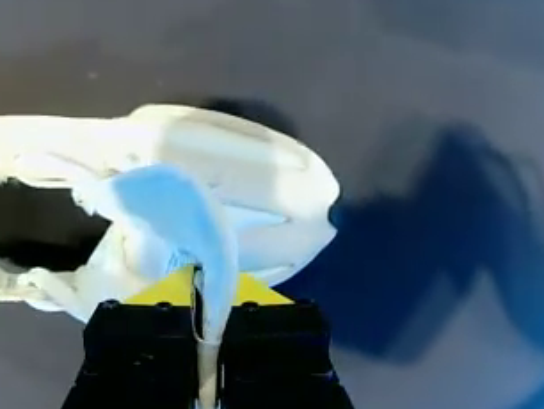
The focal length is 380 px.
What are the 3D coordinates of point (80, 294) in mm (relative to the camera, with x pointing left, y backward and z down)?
(82, -148, 43)

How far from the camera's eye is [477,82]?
0.817 feet

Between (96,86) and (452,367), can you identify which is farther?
(452,367)

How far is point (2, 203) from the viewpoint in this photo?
163 mm

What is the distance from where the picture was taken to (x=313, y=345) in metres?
0.086

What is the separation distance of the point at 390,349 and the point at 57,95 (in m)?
0.293

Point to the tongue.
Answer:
[175,226]

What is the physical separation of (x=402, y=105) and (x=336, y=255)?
10.7cm

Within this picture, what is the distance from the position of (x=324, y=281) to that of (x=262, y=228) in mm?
90

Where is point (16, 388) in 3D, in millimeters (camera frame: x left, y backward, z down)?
(181, -214, 155)

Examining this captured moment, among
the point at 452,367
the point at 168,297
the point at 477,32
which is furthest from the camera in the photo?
the point at 452,367

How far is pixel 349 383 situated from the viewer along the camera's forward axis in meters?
0.263

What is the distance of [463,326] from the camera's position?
0.919ft

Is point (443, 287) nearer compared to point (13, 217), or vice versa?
point (13, 217)

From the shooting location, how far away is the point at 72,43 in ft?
0.615

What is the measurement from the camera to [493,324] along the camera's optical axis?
29.0cm

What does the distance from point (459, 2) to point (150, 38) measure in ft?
0.773

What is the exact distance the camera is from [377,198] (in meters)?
0.242
